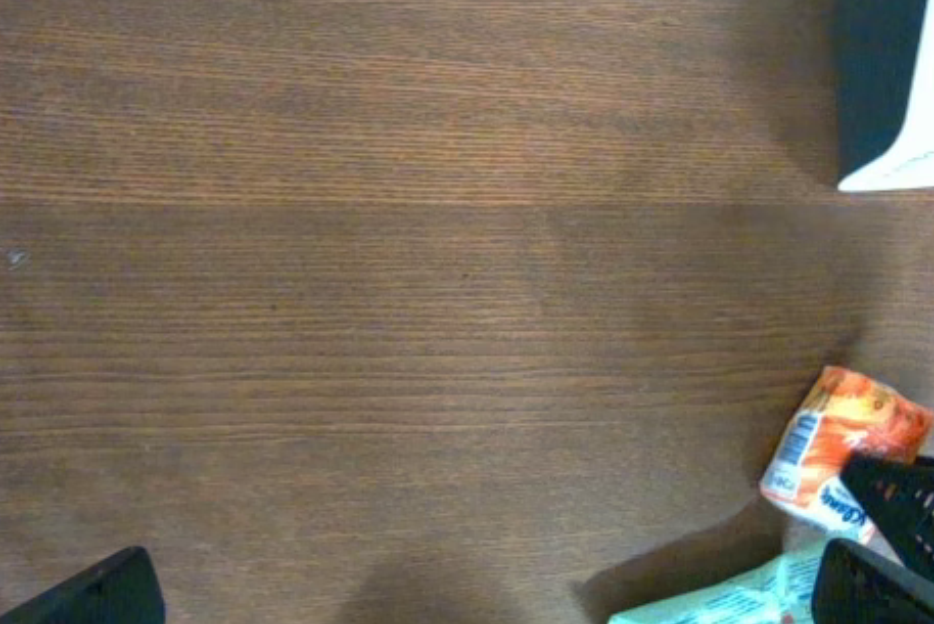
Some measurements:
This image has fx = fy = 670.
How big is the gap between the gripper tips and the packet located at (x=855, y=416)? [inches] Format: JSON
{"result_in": 11.1}
